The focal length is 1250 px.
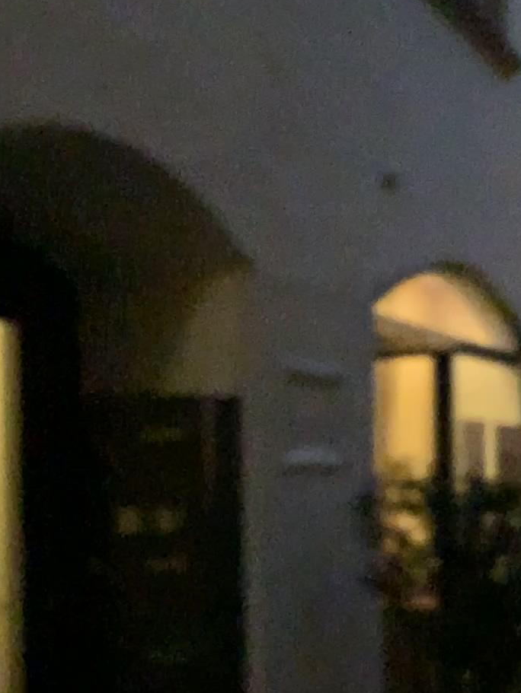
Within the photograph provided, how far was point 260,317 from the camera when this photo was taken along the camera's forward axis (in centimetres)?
427

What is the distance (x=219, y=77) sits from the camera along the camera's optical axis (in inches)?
157

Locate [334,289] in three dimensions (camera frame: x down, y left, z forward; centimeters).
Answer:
(-21, -27, 466)

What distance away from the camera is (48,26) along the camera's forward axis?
322 cm

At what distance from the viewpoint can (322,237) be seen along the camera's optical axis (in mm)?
4621

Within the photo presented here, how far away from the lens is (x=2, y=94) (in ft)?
9.99

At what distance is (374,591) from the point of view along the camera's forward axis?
4.60 meters

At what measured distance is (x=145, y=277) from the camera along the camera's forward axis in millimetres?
4338

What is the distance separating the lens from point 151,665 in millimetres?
4058

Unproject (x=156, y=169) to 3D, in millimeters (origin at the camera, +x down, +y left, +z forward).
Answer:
(-512, 299, 3718)

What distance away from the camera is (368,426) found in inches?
185
